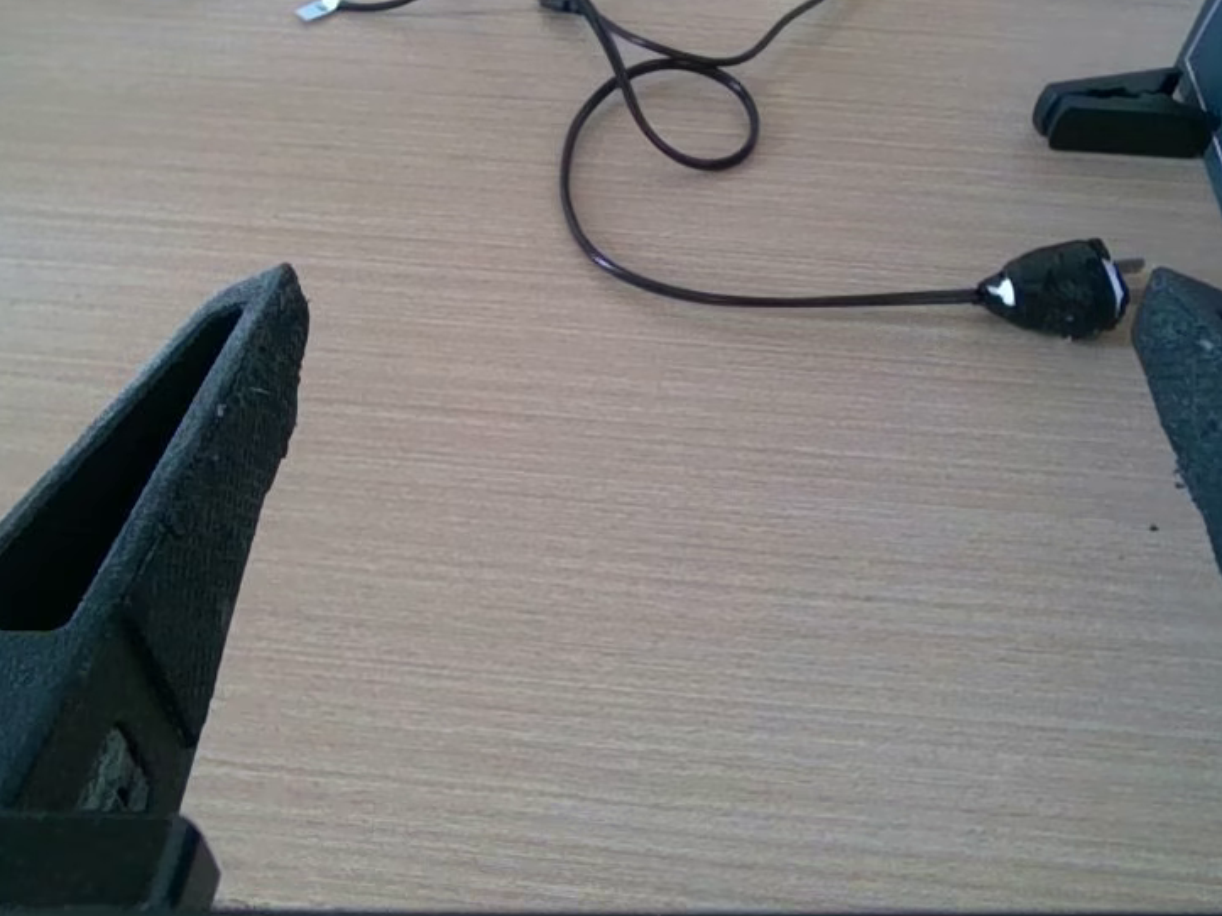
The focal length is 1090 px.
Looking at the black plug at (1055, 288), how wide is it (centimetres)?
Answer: Best guess: 2.8 centimetres.
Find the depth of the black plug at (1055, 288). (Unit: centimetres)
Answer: 32.7 centimetres, roughly.
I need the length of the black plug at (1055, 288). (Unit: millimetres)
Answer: About 43 millimetres.
